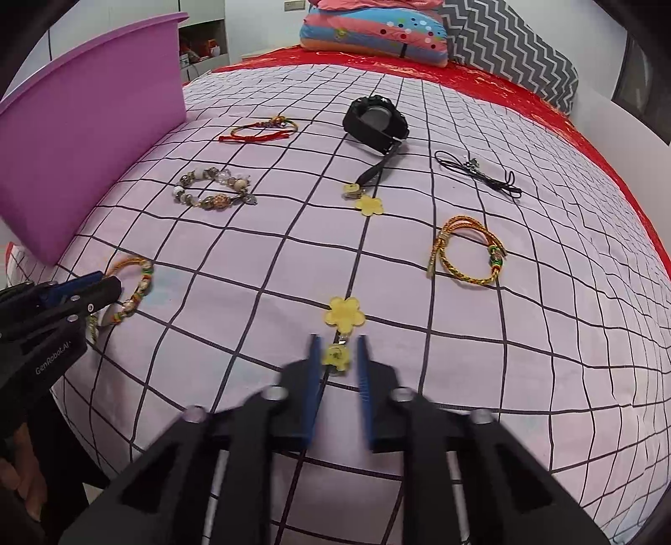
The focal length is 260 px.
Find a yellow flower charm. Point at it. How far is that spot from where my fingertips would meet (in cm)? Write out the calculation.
Where the fingertips would meet: pixel (339, 357), depth ≈ 12.9 cm
Yellow flower charm: pixel (343, 315), depth ≈ 13.0 cm
Forward = object depth - fingertip depth = 13.0 - 12.9 = 0.1 cm
Right of the fingertips ≈ 0.2 cm
Down from the fingertips ≈ -2.2 cm
Total distance = sqrt(forward^2 + right^2 + down^2) = sqrt(0.1^2 + 0.2^2 + (-2.2)^2) = 2.2 cm
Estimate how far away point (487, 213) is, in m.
0.186
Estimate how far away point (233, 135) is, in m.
0.228
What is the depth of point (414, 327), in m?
0.128
